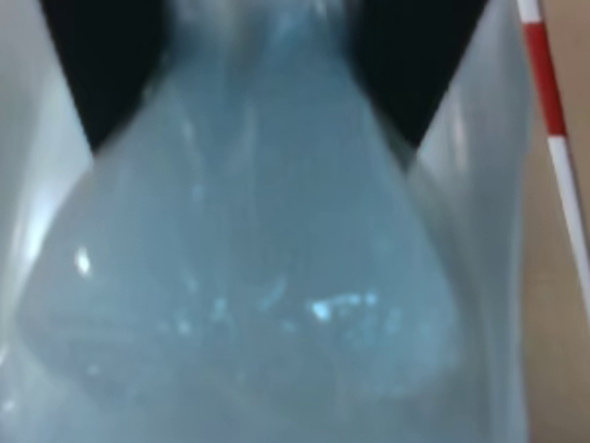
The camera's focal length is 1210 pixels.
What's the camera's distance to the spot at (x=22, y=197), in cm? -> ~12.0 cm.
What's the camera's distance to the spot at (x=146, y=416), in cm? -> ~11.0 cm.
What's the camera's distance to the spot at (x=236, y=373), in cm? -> ~10.9 cm.
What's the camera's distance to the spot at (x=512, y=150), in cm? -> ~12.5 cm.
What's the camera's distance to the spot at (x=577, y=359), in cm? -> ~12.6 cm.
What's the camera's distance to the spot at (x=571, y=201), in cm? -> ~13.3 cm.
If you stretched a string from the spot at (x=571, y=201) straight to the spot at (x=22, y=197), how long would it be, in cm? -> ~5.8 cm.
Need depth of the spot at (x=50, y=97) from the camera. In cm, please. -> ~12.4 cm.
